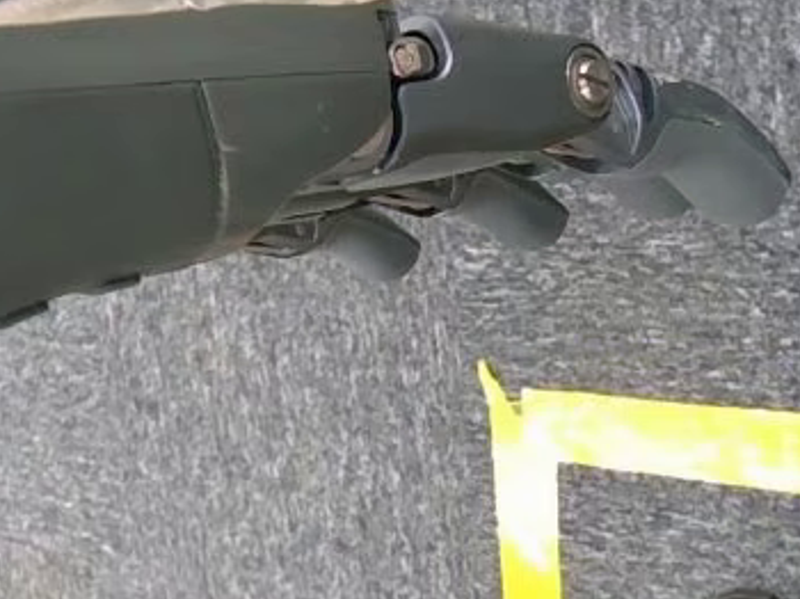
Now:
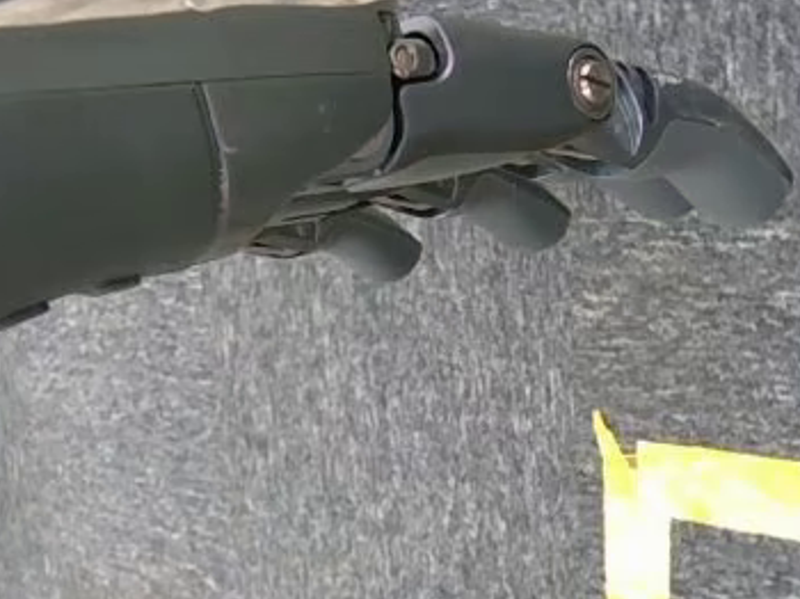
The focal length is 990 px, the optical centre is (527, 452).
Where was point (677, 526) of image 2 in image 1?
[563, 469]
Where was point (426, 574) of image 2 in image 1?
[324, 529]
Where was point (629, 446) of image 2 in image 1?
[514, 394]
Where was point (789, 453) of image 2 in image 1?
[664, 395]
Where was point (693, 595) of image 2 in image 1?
[581, 534]
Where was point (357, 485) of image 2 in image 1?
[251, 443]
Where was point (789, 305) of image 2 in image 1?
[659, 252]
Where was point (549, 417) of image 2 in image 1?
[436, 368]
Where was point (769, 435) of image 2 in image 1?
[644, 378]
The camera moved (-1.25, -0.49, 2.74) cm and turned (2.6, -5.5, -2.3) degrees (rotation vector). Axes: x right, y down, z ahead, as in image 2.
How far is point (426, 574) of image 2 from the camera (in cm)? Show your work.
Match in image 1: (324, 529)
Lens distortion: small
With the camera's turn undone = (324, 529) rotated by (-2.6, 5.5, 2.3) degrees = (417, 567)
Disparity in x = 417 - 426 = -9 px, too small to triangulate
Depth by eye: about 102.3 cm
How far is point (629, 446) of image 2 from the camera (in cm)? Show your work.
Match in image 1: (514, 394)
Lens distortion: small
With the camera's turn undone = (514, 394) rotated by (-2.6, 5.5, 2.3) degrees = (611, 440)
Disparity in x = 611 - 629 = -18 px
Pixels from centre = 611 - 527 = 84 px
Depth = (focal length * move right - pixels from centre * move ahead) / disparity = (990 * (-1.25) - 84 * 2.74) / (-18) = (-1237.5 - 230.16) / (-18) = -1467.66 / (-18) = 81.5 cm
